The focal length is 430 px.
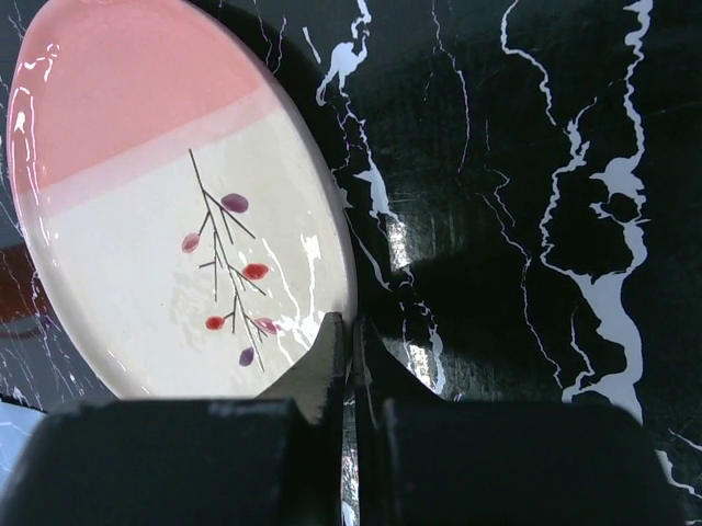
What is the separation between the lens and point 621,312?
0.358 ft

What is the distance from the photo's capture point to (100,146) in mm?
186

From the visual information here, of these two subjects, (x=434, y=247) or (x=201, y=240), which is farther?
(x=201, y=240)

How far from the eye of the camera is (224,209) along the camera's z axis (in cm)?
16.0

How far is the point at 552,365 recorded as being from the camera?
0.123 m

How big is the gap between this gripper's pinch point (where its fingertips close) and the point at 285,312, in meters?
0.027

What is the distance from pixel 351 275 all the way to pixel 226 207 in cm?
5.5

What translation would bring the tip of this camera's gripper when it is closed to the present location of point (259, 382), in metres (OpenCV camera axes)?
(-0.039, 0.030, 0.033)

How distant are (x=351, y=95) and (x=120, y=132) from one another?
0.108 metres

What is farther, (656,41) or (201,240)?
(201,240)

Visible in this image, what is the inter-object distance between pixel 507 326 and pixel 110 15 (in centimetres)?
17.9

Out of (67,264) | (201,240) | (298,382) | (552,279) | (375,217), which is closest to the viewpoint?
(298,382)

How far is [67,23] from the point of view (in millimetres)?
171

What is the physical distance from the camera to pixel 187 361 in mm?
204

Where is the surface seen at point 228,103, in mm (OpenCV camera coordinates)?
(-42, -55, 143)

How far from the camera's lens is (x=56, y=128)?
0.652 ft

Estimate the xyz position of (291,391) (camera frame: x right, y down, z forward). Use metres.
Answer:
(-0.012, 0.024, 0.082)

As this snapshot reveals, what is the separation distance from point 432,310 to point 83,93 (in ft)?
0.560

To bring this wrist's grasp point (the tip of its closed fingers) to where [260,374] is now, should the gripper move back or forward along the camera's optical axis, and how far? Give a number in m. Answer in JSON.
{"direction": "forward", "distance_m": 0.031}

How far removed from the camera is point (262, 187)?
0.484 ft

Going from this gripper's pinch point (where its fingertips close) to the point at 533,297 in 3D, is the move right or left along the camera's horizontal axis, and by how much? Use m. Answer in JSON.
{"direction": "right", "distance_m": 0.052}

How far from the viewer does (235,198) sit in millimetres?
155

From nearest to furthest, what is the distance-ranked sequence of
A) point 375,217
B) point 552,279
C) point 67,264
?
point 552,279 < point 375,217 < point 67,264

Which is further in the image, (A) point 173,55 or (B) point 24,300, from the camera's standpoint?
(B) point 24,300

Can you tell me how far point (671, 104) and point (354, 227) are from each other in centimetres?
8.8

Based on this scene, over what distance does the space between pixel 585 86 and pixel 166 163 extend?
0.145 metres

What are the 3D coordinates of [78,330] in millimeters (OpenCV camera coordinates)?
(-160, 36, 245)
